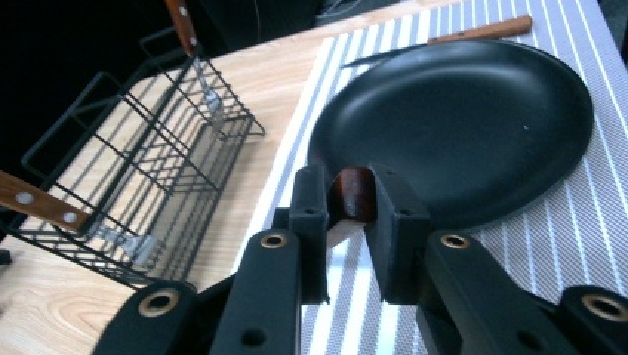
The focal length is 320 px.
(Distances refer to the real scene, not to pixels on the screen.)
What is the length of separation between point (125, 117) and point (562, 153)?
70.5 cm

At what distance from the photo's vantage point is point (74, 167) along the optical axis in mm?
597

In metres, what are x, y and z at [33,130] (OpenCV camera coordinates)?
(-0.917, -0.152, 1.046)

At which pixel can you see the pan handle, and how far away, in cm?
(356, 194), 9.5 cm

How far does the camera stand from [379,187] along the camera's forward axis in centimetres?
9.2

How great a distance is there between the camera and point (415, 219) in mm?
74

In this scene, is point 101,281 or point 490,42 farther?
point 101,281

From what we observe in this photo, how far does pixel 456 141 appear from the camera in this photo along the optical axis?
260mm

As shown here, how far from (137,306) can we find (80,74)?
1.472 m

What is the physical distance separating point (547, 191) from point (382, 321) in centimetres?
12.8

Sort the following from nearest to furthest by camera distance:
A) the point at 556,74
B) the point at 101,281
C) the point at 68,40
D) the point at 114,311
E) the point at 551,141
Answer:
the point at 551,141 → the point at 556,74 → the point at 114,311 → the point at 101,281 → the point at 68,40

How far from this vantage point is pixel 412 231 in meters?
0.075

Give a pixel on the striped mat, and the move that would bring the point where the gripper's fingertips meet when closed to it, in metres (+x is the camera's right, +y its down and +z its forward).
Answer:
[578, 222], offset (0.153, 0.021, 0.083)

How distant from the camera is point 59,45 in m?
1.144

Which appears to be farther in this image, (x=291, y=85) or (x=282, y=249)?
(x=291, y=85)

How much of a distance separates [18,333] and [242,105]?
1.186 ft

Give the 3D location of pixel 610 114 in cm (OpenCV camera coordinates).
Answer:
(21.1, -4.4, 22.7)

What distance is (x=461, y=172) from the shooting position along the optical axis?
0.242 m

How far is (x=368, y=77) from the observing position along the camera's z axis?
0.333 m
